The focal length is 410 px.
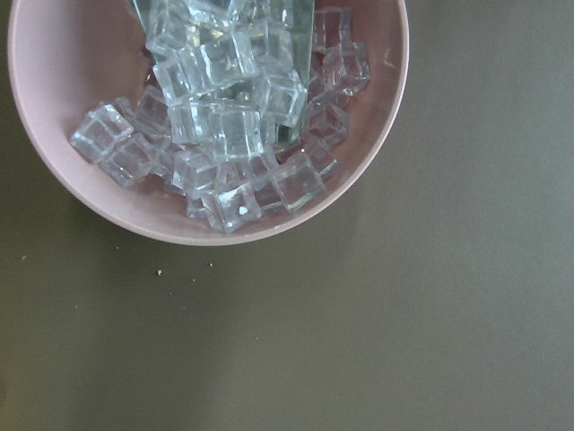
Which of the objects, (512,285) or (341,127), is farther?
(512,285)

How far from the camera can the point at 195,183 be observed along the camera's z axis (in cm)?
22.1

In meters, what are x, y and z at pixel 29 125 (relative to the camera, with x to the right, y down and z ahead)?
(-0.128, -0.044, 0.205)

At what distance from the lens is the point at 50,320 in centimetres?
29.7

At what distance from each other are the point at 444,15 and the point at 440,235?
0.162 m

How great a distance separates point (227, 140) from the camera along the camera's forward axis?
214 millimetres

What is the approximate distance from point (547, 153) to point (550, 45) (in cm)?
8.0

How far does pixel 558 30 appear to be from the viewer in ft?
0.996

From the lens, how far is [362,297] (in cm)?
29.7

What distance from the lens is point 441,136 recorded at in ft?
0.986

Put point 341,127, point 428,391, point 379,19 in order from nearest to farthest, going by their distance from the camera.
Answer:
point 379,19
point 341,127
point 428,391

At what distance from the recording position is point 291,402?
0.295 m

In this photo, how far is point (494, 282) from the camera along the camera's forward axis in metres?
0.296

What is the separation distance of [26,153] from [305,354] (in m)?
0.249

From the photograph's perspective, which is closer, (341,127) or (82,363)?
(341,127)

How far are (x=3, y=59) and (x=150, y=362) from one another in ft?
0.812

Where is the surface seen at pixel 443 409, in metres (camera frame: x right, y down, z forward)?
(0.110, 0.139, 0.294)

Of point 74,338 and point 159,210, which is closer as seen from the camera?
point 159,210

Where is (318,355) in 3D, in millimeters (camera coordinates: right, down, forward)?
(22, 100, 296)

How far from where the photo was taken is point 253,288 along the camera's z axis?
29.8cm

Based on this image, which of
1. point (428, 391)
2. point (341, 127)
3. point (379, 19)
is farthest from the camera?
point (428, 391)

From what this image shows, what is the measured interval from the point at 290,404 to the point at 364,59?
0.775 feet

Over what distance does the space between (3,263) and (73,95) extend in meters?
0.142
